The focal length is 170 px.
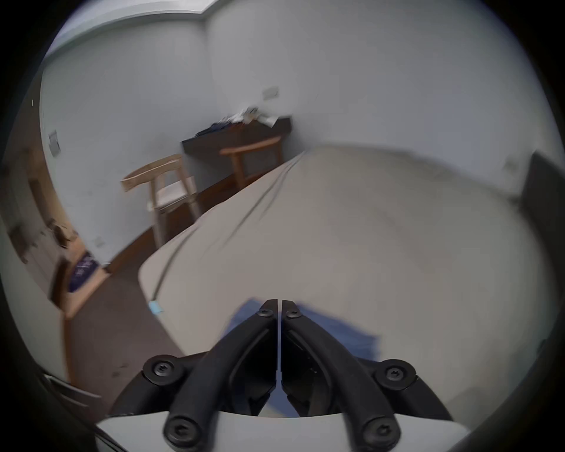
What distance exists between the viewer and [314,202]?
62.6 cm

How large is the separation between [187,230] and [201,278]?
0.819 ft

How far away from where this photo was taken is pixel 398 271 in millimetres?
346

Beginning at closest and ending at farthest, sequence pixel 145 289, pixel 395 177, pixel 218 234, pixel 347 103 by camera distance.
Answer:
pixel 145 289
pixel 218 234
pixel 395 177
pixel 347 103

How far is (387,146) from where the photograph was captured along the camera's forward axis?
1.019 metres

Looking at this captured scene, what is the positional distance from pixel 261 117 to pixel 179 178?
3.338ft

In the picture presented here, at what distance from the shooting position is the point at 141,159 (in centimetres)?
110.9

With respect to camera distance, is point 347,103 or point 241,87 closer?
point 347,103

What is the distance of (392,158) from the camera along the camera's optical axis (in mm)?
1045

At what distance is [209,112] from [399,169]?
196.8 centimetres

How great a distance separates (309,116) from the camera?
48.12 inches

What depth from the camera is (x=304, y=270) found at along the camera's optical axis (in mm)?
386

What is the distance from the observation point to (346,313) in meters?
0.290

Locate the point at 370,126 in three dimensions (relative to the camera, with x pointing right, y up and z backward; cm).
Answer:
(66.7, 76.1, -100.8)

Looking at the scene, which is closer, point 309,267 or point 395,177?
point 309,267

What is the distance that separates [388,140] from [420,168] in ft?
1.077

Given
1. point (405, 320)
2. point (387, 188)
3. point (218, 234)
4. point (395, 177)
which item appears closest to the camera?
point (405, 320)

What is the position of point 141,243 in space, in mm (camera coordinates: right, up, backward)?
(-1452, -169, -1323)

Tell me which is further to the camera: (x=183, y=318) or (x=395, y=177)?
(x=395, y=177)

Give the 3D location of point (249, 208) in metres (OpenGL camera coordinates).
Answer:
(-0.129, 0.072, -0.633)

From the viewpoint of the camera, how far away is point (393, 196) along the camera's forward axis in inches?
24.99

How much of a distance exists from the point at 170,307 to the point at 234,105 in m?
1.971

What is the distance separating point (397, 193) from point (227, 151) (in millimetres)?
1089
